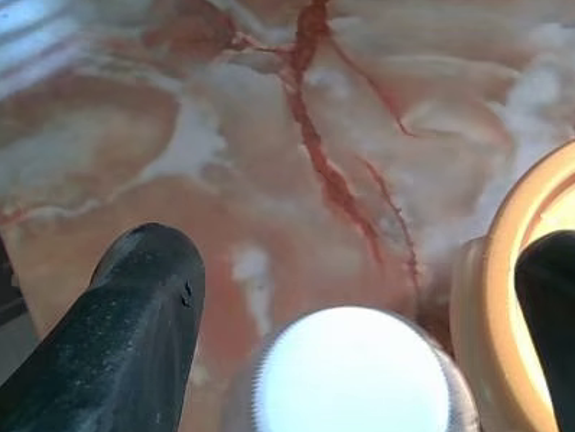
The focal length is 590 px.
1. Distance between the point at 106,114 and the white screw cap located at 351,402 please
9.3 in.
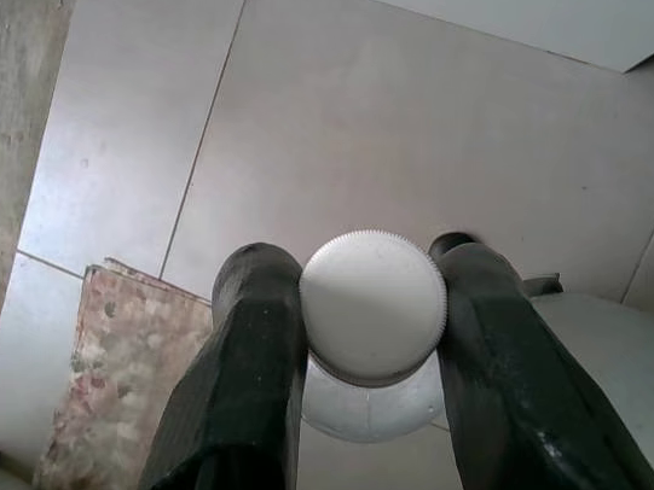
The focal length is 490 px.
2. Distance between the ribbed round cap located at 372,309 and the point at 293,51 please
25.1 in.
